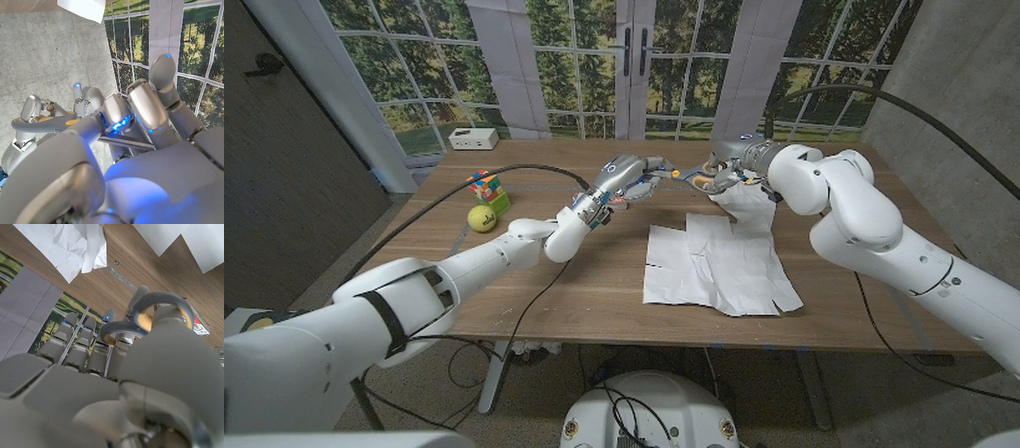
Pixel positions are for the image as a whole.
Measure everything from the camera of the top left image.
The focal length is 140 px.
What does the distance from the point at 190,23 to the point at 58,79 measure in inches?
26.60

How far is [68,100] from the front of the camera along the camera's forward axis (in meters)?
0.874

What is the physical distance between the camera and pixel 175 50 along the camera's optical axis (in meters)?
0.499

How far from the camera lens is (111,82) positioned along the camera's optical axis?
984 millimetres

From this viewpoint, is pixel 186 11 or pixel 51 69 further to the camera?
pixel 51 69

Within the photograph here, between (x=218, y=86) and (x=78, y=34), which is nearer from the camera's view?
(x=218, y=86)

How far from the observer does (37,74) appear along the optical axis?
0.752 m

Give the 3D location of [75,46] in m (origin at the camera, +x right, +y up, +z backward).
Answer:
(-0.198, 0.334, -0.810)

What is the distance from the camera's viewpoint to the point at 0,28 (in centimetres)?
63.9

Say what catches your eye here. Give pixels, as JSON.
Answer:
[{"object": "handle", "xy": [40, 121]}]

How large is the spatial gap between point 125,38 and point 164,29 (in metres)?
0.243

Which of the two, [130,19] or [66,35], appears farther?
[66,35]

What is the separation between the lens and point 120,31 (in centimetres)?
72.7

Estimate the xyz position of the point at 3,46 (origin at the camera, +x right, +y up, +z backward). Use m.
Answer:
(-0.460, 0.259, -0.659)

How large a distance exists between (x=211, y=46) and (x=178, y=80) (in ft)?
0.515

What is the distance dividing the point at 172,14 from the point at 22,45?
2.150 ft

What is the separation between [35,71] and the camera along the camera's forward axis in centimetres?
74.6

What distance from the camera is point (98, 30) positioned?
33.42 inches
